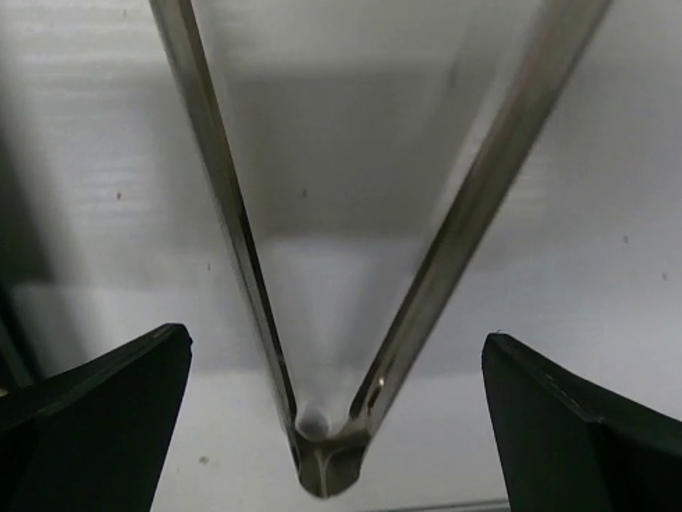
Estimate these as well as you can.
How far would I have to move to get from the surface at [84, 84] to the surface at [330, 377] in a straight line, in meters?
about 0.115 meters
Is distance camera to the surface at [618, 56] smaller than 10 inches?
yes
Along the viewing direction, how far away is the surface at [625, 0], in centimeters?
about 12.6 centimeters
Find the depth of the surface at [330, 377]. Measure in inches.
about 7.4 inches
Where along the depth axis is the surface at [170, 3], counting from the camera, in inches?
about 4.8 inches
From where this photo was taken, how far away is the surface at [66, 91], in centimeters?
about 13.1 centimeters
